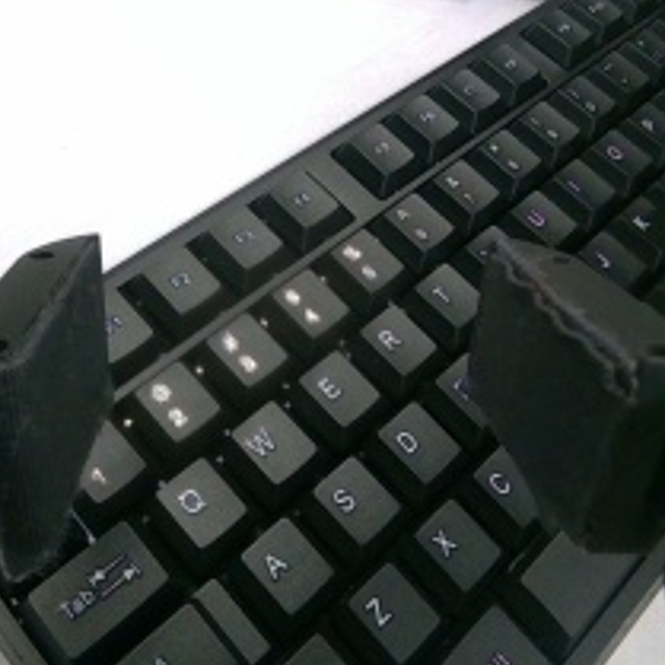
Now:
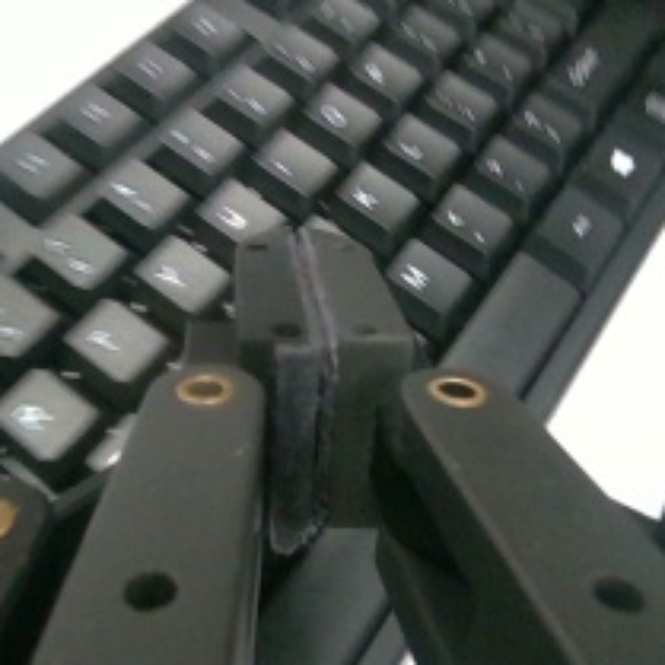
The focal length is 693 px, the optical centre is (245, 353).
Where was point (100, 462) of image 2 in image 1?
[444, 384]
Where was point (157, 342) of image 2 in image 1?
[484, 303]
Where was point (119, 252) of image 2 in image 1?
[451, 230]
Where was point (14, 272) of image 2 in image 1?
[369, 229]
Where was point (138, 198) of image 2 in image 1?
[463, 190]
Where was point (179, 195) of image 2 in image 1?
[495, 194]
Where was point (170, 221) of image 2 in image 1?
[491, 213]
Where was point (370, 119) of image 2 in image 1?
[646, 161]
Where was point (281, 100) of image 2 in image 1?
[574, 133]
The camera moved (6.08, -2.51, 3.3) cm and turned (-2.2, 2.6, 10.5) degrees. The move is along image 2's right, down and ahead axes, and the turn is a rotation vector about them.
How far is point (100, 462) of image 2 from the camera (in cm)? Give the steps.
In image 1: (444, 384)
Lens distortion: small
Corrected for the turn = (444, 384) rotated by (2.2, -2.6, -10.5) degrees = (410, 324)
Shift in x = 410 − 100 = 310 px
Pixels from centre = 410 − 245 = 165 px
Depth = (focal length × move right − pixels from centre × move ahead) ÷ shift = (693 × 6.08 − 165 × 3.3) ÷ 310 = (4213.44 − 544.5) ÷ 310 = 3668.94 ÷ 310 = 11.8 cm
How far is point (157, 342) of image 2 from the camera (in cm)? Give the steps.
In image 1: (484, 303)
Lens distortion: small
Corrected for the turn = (484, 303) rotated by (2.2, -2.6, -10.5) degrees = (435, 238)
Shift in x = 435 − 157 = 278 px
Pixels from centre = 435 − 245 = 190 px
Depth = (focal length × move right − pixels from centre × move ahead) ÷ shift = (693 × 6.08 − 190 × 3.3) ÷ 278 = (4213.44 − 627) ÷ 278 = 3586.44 ÷ 278 = 12.9 cm
